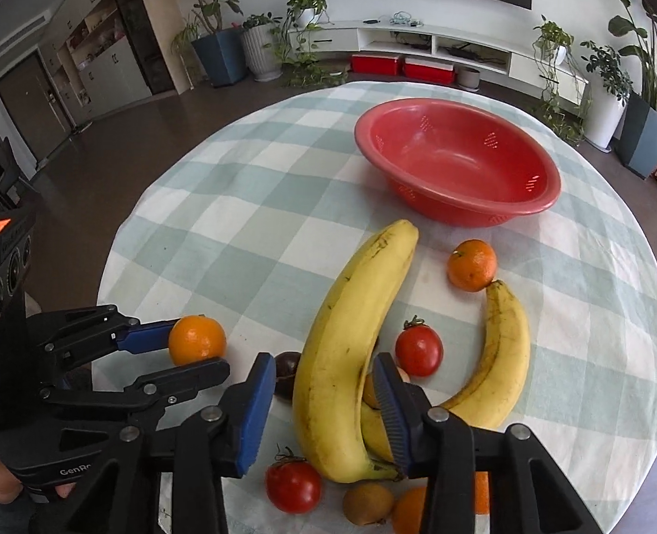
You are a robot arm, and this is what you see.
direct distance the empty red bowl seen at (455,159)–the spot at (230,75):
2446mm
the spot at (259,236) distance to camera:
249mm
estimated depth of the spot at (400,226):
174mm
